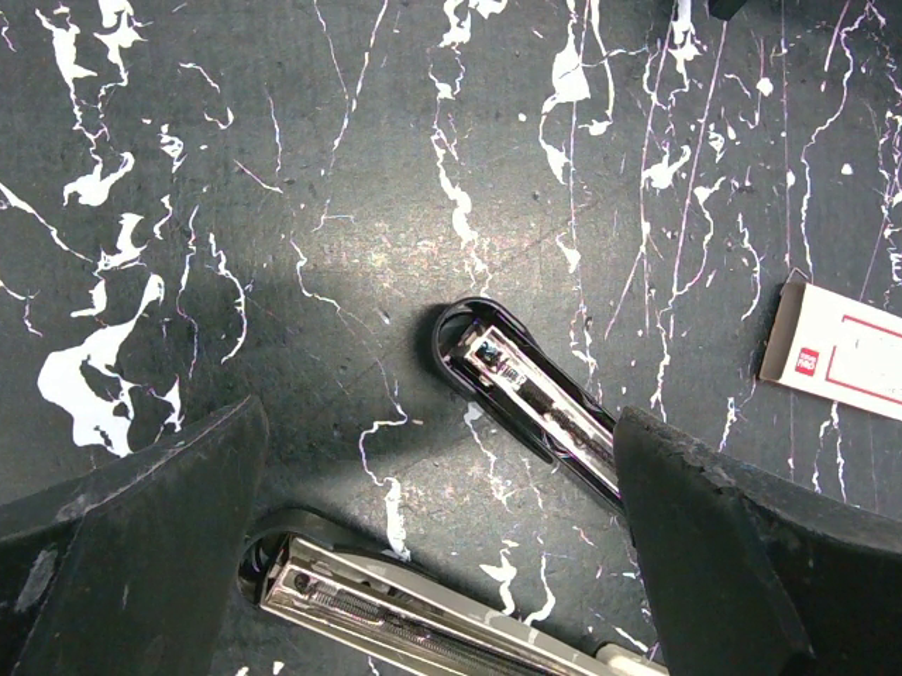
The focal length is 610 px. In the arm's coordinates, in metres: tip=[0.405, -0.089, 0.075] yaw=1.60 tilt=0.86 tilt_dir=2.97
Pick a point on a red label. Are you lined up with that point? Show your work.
Red label: at (805, 365)
Going straight down, the gripper lands at: (396, 390)
Offset right in the image ≈ 0.153 m
Offset up in the image ≈ 0.008 m
Image right, in the arm's axes = (cos(yaw), sin(yaw)) = (cos(1.60), sin(1.60)) = (-0.029, 1.000)
Image up, in the arm's axes = (-sin(yaw), cos(yaw)) = (-1.000, -0.029)
Move = offset right × image right + offset up × image up = 0.153 × (-0.029, 1.000) + 0.008 × (-1.000, -0.029) = (-0.012, 0.153) m
New position = tip + move = (0.405, -0.089) + (-0.012, 0.153) = (0.393, 0.064) m
Distance to move = √((-0.012)² + 0.153²) = 0.153 m
Lined up (within 0.02 m)? 0.153 ≥ 0.02, so no
